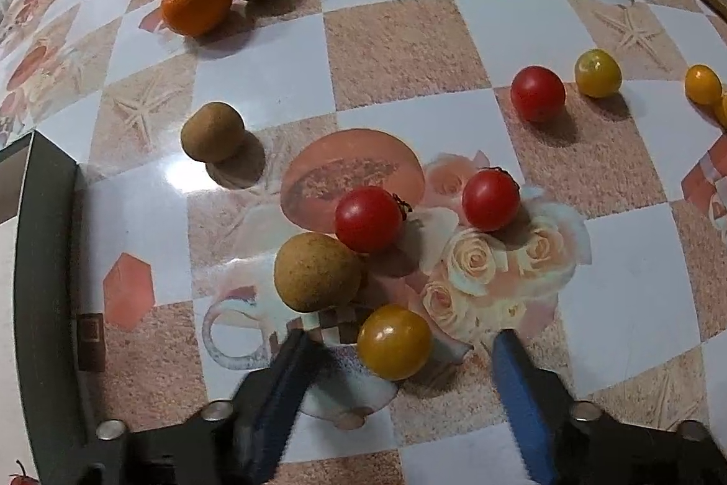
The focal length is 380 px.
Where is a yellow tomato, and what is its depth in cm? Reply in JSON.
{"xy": [396, 338], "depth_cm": 10.6}
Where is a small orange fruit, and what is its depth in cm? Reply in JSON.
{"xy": [196, 2], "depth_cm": 13.8}
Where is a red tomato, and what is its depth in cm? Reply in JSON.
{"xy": [537, 89], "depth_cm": 13.1}
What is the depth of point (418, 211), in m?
0.137
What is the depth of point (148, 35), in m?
0.164
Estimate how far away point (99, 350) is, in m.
0.121
